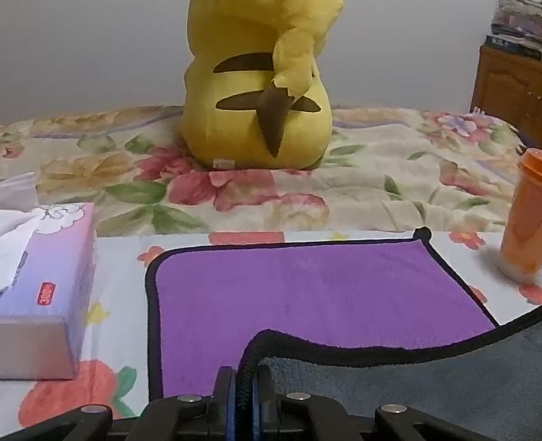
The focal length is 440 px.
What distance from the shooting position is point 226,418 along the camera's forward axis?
0.096 m

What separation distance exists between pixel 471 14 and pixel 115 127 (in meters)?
1.655

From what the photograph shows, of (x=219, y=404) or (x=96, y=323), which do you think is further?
(x=96, y=323)

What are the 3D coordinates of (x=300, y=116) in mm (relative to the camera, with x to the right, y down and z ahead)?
(44, -151, 620)

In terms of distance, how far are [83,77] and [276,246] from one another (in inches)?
52.53

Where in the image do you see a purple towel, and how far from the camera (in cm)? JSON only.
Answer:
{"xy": [302, 292], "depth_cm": 36.2}

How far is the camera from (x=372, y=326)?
0.332m

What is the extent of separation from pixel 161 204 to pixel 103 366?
28.2 cm

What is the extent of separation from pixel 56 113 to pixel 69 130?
2.766 feet

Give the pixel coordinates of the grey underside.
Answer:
[449,374]

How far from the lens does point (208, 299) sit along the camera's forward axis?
340 mm

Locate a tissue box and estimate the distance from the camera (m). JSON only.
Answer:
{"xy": [20, 292], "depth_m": 0.236}

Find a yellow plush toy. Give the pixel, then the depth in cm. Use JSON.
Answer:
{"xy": [261, 63], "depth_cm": 59.6}

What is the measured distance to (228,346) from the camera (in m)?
0.294

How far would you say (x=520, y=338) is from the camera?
23.4cm

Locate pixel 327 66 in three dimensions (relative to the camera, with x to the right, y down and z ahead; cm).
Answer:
(22.8, -61.5, 166.0)

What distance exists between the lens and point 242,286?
0.360 metres

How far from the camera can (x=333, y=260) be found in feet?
1.350

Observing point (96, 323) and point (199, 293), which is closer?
point (96, 323)

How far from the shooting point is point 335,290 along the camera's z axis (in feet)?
1.212

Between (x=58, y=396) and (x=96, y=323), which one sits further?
(x=96, y=323)
